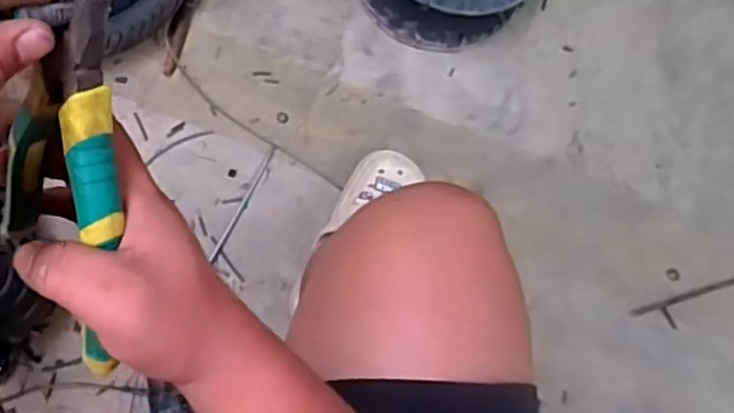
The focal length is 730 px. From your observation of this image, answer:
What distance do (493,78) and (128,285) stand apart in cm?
100.5

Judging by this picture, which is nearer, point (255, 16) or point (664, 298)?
point (255, 16)

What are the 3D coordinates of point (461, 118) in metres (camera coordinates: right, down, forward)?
(0.138, -0.140, 1.192)

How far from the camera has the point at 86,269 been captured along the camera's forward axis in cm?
27.8

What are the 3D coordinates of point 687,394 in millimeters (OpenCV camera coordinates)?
(464, 279, 1256)

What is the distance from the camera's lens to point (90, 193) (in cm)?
28.2

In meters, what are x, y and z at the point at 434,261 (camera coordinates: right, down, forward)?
(0.036, 0.032, 0.450)

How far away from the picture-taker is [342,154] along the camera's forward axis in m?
1.101

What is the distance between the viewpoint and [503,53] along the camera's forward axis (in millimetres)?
1223

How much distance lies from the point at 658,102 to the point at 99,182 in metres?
1.170

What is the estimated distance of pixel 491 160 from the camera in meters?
1.201

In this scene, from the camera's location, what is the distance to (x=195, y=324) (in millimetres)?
297

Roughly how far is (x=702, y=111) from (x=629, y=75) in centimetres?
13.4

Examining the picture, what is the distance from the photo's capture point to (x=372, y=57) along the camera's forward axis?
116.2 centimetres

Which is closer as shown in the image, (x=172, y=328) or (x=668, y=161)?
(x=172, y=328)

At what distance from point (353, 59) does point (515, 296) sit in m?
0.735

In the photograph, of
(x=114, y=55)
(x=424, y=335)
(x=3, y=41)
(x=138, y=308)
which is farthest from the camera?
(x=114, y=55)

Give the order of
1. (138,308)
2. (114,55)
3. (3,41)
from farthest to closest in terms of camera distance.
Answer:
(114,55)
(138,308)
(3,41)

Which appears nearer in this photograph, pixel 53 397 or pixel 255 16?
pixel 53 397

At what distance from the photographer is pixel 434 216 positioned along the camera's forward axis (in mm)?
462

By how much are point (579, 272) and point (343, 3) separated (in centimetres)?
55.6

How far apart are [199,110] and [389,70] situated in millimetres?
307

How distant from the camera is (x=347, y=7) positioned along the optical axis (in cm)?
117.2
